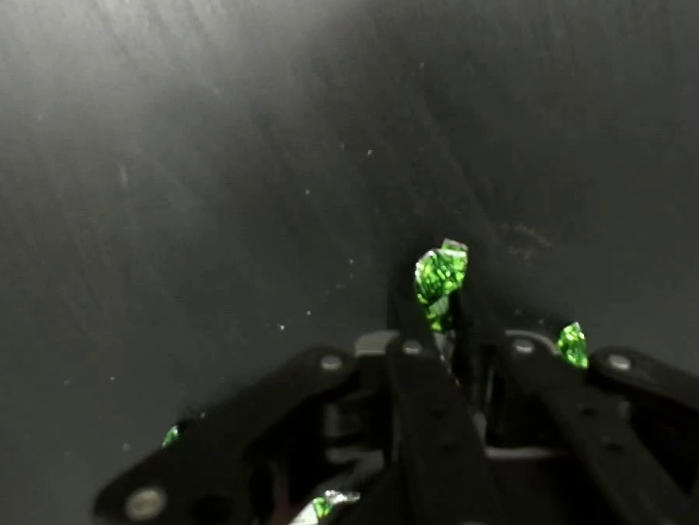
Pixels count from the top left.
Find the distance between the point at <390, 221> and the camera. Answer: Approximately 17.8 centimetres.
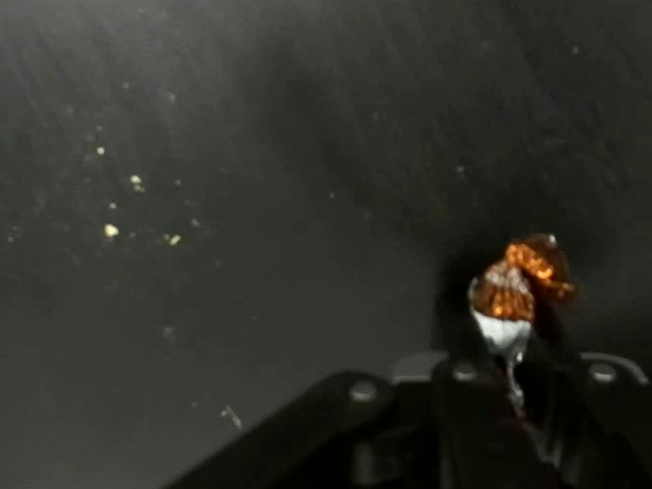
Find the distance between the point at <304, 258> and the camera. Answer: Approximately 17.7 centimetres.
